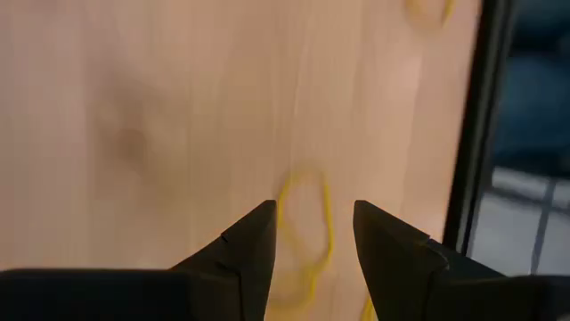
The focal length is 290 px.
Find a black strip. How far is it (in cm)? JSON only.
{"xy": [497, 12], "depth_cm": 20.2}
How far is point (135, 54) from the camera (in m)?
0.136
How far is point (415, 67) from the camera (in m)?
0.190
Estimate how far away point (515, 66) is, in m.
0.444
